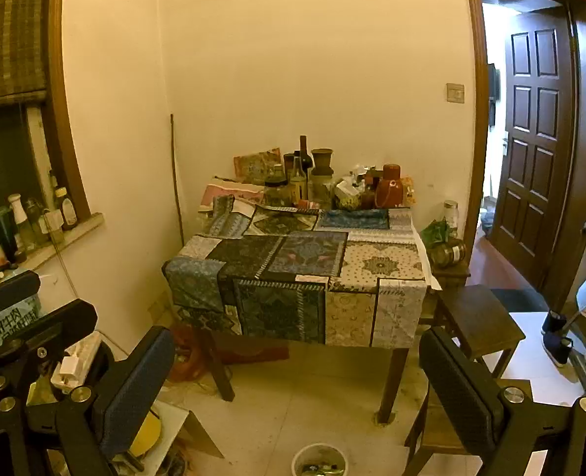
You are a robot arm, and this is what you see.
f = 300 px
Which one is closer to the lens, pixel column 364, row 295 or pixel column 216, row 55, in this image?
Pixel column 364, row 295.
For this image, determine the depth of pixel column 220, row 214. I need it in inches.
Approx. 43.8 inches.
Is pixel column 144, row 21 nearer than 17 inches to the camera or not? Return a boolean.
False
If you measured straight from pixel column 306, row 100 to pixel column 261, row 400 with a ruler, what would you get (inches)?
Approx. 52.7 inches.
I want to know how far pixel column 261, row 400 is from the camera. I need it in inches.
Approx. 46.3 inches.
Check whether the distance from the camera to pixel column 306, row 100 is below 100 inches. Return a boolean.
True
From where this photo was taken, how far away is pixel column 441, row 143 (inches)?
Approx. 46.9 inches.
